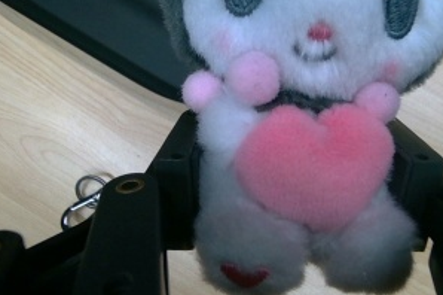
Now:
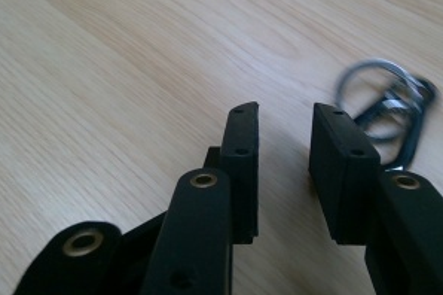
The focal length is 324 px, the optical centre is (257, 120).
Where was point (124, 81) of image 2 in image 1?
hidden
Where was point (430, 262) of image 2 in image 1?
on the gripper
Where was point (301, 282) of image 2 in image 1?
out of view
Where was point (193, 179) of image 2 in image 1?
on the gripper
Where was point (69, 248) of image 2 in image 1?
on the gripper
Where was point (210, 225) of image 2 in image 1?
on the gripper
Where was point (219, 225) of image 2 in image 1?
on the gripper
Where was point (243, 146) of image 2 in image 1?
on the gripper
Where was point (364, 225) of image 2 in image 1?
on the gripper
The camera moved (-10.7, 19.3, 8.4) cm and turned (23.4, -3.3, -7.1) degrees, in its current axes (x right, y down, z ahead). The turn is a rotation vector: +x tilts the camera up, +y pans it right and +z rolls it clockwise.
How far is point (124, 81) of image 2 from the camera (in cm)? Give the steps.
Same point in image 1: hidden, so can't triangulate
Estimated depth ≈ 12.9 cm
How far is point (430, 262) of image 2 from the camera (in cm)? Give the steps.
Same point in image 1: it moves with the camera, so can't triangulate
Estimated depth ≈ 5.0 cm
